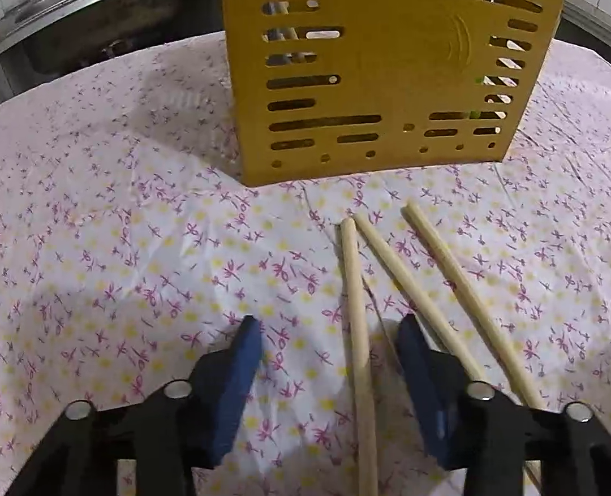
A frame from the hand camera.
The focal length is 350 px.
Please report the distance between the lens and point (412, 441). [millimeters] 100mm
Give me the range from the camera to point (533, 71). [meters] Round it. 0.13m
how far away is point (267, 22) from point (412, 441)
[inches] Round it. 6in
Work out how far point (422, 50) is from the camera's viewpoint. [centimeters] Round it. 12cm
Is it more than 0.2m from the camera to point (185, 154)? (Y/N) N
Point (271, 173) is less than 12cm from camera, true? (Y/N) N
